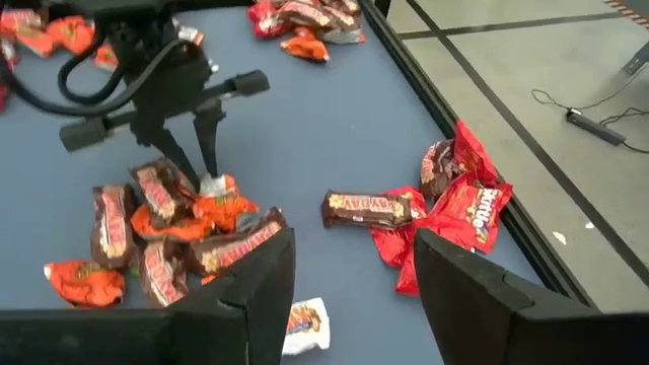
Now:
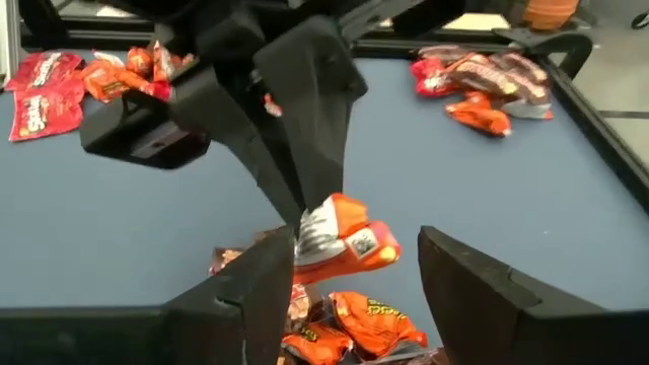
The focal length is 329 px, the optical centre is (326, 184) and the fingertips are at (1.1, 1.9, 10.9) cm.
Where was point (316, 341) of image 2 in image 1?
[187, 227]
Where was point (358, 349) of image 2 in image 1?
[216, 226]
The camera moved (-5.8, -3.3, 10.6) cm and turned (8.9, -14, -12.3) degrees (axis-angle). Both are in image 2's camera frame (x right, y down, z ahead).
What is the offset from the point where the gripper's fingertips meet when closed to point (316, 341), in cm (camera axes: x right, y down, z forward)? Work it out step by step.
Match in image 1: (187, 227)
Lens distortion: small
Without the rotation = (187, 227) rotated by (-8.9, 14, 12.3) degrees = (261, 254)
Shift in y = 254 - 341 = -87 px
Pixels from centre = 254 - 184 = 70 px
Depth = (focal length * move down - pixels from centre * move ahead) / shift = (329 * (-3.3) - 70 * 10.6) / (-87) = (-1085.7 - 742) / (-87) = -1827.7 / (-87) = 21.0 cm
Right of the camera = (x - centre x) * depth / focal length = (316 - 326) * 21.0 / 329 = -0.6 cm
Down from the camera = (y - centre y) * depth / focal length = (341 - 184) * 21.0 / 329 = 10.0 cm
Offset = (right, down, depth) - fingertips = (-0.6, 10.0, 21.0) - (1.1, 1.9, 10.9) = (-1.7, 8.1, 10.1) cm
Between the fingers? no
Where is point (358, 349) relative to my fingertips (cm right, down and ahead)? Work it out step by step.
Match in image 1: (216, 226)
Lens distortion: small
Without the rotation = (216, 226) rotated by (-8.9, 14, 12.3) degrees = (286, 260)
Shift in y = 260 - 349 = -89 px
Pixels from centre = 260 - 184 = 76 px
Depth = (focal length * move down - pixels from centre * move ahead) / shift = (329 * (-3.3) - 76 * 10.6) / (-89) = (-1085.7 - 805.6) / (-89) = -1891.3 / (-89) = 21.3 cm
Right of the camera = (x - centre x) * depth / focal length = (358 - 326) * 21.3 / 329 = 2.1 cm
Down from the camera = (y - centre y) * depth / focal length = (349 - 184) * 21.3 / 329 = 10.7 cm
Offset = (right, down, depth) - fingertips = (2.1, 10.7, 21.3) - (1.1, 1.9, 10.9) = (1.0, 8.8, 10.4) cm
Between the fingers? no
